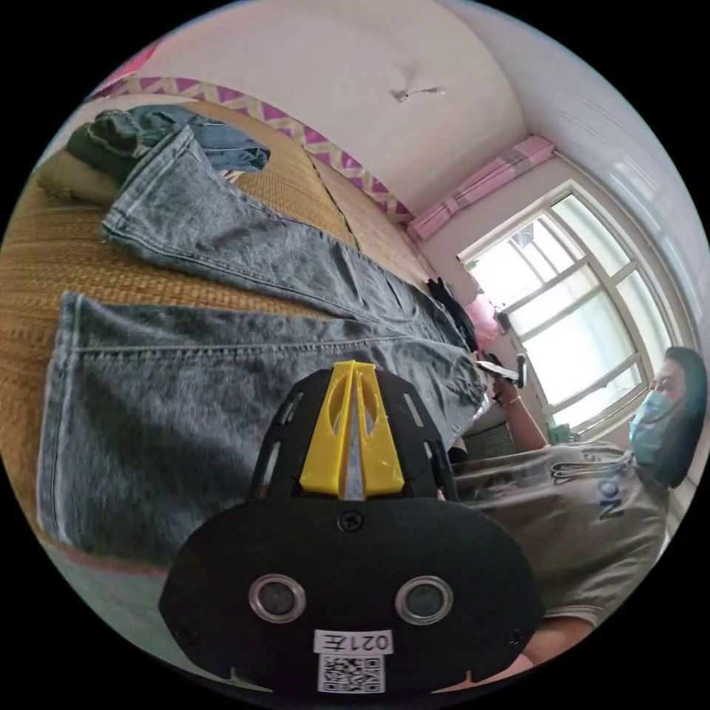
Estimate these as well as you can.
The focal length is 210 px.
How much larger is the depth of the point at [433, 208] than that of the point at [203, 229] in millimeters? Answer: The difference in camera distance, the point at [433, 208] minus the point at [203, 229], is 2309 mm.
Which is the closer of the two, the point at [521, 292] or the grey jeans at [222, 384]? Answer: When the point at [521, 292] and the grey jeans at [222, 384] are compared by distance to the camera, the closer is the grey jeans at [222, 384].
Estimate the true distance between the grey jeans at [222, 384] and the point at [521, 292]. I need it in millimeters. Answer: Going straight from the grey jeans at [222, 384] to the point at [521, 292] covers 3289 mm.
